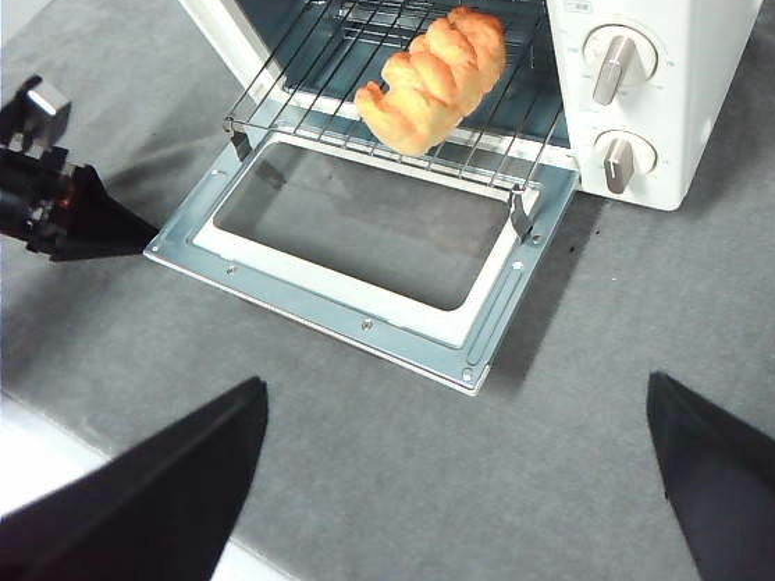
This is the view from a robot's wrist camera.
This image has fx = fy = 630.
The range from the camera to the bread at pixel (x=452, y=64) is 39 cm.
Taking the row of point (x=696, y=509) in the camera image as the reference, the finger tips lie above it.
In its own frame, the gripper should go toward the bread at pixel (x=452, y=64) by 0 cm to the left and 4 cm up.
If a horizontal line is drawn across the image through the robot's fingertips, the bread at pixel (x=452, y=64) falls above it.
